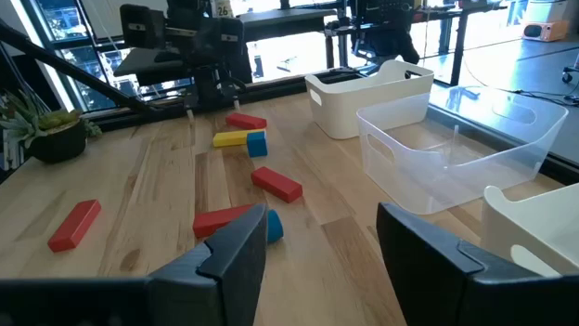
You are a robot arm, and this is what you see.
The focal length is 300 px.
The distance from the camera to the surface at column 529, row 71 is 3213 millimeters.
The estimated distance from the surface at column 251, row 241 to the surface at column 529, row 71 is 4225 millimeters.
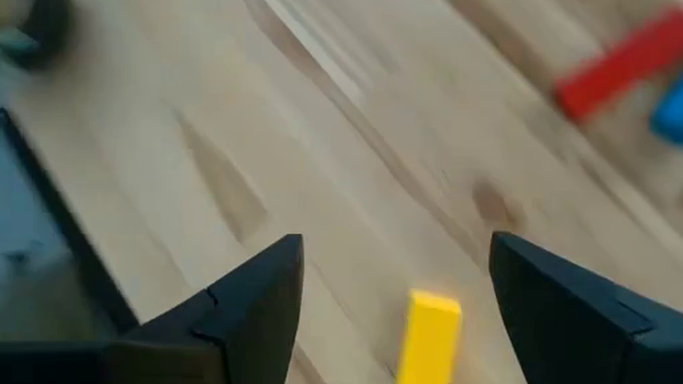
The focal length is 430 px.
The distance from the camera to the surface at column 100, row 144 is 352 millimeters.
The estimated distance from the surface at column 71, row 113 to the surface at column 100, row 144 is 42 millimeters.
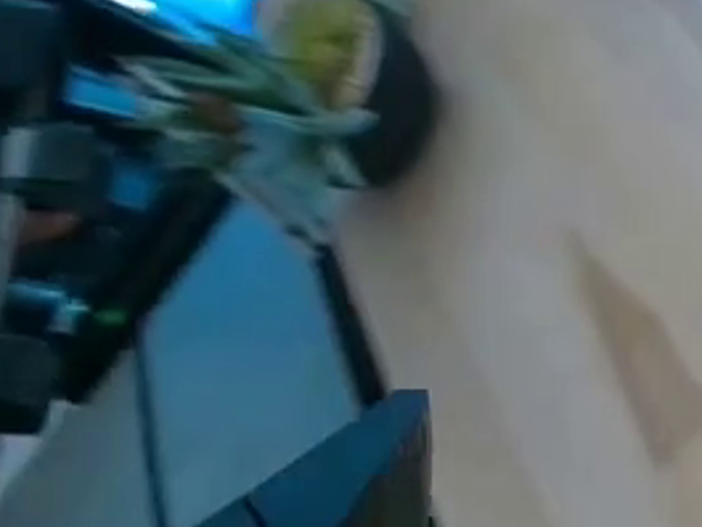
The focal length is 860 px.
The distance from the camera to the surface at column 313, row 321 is 501 millimeters.
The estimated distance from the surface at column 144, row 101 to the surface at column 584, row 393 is 290 millimeters.
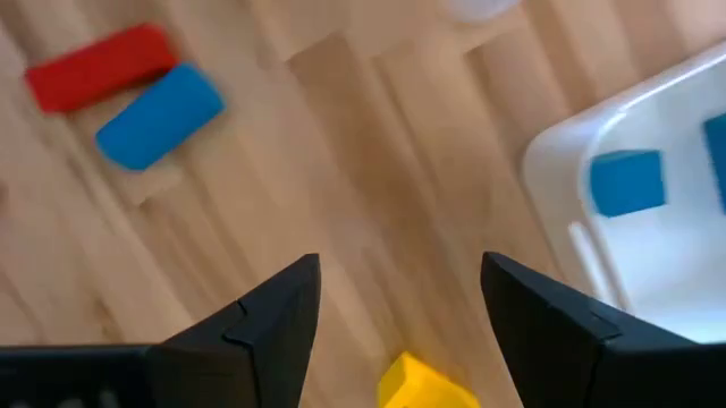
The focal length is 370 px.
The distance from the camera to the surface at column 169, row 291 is 233 millimeters.
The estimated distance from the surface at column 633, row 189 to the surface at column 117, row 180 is 295 millimeters.
